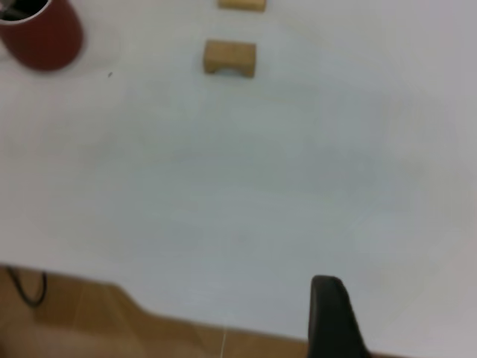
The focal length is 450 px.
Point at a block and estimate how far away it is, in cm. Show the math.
Pixel: (222, 55)
Endpoints: (204, 55), (255, 60)
Size in the image = sqrt((255 - 204)^2 + (60 - 55)^2) = 51 px
Physical size: about 6.0 cm
Distance = focal length * physical size / size in the image = 450 * 6.0 / 51 = 52.9 cm
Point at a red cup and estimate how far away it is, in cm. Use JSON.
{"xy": [45, 40], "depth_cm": 51.0}
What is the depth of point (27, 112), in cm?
54.0
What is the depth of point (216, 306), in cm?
45.2
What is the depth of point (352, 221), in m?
0.484
